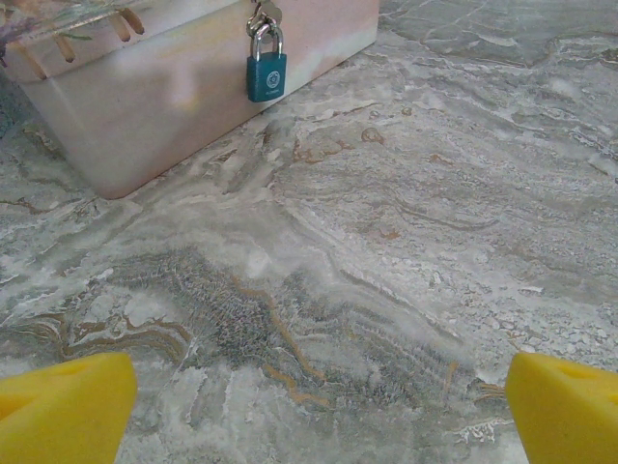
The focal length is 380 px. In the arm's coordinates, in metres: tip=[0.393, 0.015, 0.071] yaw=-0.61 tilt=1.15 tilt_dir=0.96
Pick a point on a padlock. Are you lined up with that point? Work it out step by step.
Padlock: at (266, 72)
Spot straight below the gripper: (314, 427)
Gap right in the picture ~ -0.029 m
Gap up in the picture ~ 0.182 m
Picture right, in the arm's axes = (cos(yaw), sin(yaw)) = (cos(-0.61), sin(-0.61)) = (0.820, -0.573)
Picture up, in the arm's axes = (-sin(yaw), cos(yaw)) = (0.573, 0.820)
Move = gap right * picture right + gap up * picture up = -0.029 * (0.820, -0.573) + 0.182 * (0.573, 0.820) = (0.081, 0.166) m
New position = tip + move = (0.393, 0.015) + (0.081, 0.166) = (0.474, 0.181) m
Length of the move = sqrt(0.081**2 + 0.166**2) = 0.185 m
Lined up (within 0.02 m)? 0.185 >= 0.02, so no
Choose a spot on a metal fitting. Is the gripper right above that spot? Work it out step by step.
Metal fitting: at (263, 17)
Spot straight below the gripper: (314, 427)
Gap right in the picture ~ -0.028 m
Gap up in the picture ~ 0.190 m
Picture right, in the arm's axes = (cos(yaw), sin(yaw)) = (cos(-0.61), sin(-0.61)) = (0.820, -0.573)
Picture up, in the arm's axes = (-sin(yaw), cos(yaw)) = (0.573, 0.820)
Move = gap right * picture right + gap up * picture up = -0.028 * (0.820, -0.573) + 0.190 * (0.573, 0.820) = (0.086, 0.172) m
New position = tip + move = (0.393, 0.015) + (0.086, 0.172) = (0.479, 0.187) m
Length of the move = sqrt(0.086**2 + 0.172**2) = 0.192 m
Lined up (within 0.02 m)? 0.192 >= 0.02, so no
